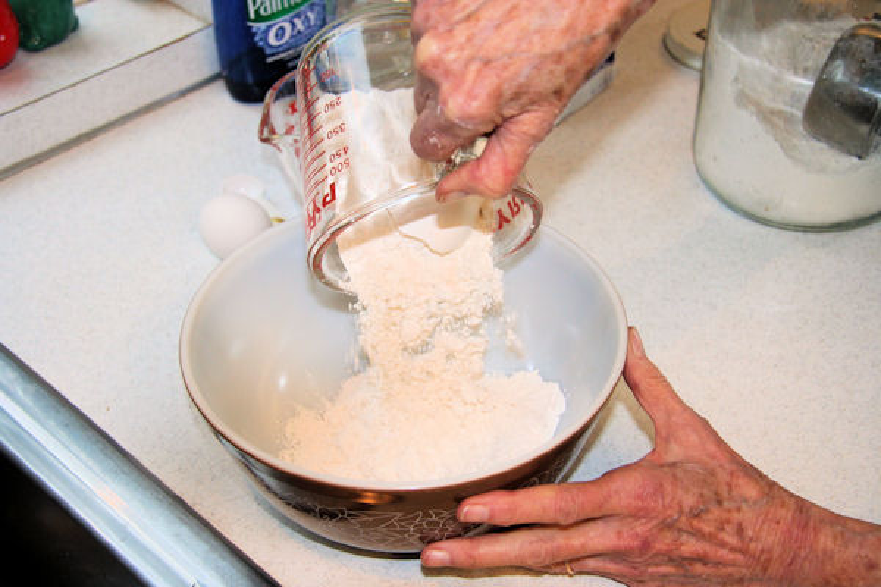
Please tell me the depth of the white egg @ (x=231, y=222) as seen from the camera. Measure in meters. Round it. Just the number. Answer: 0.80
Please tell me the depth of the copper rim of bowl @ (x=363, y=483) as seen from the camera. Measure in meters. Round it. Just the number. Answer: 0.57
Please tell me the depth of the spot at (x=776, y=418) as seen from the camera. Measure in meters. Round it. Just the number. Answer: 0.72
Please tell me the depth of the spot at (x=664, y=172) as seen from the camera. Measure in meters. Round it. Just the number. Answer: 0.90
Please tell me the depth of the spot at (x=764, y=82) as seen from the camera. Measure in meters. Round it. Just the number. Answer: 0.77
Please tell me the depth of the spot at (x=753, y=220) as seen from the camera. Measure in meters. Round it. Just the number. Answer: 0.85
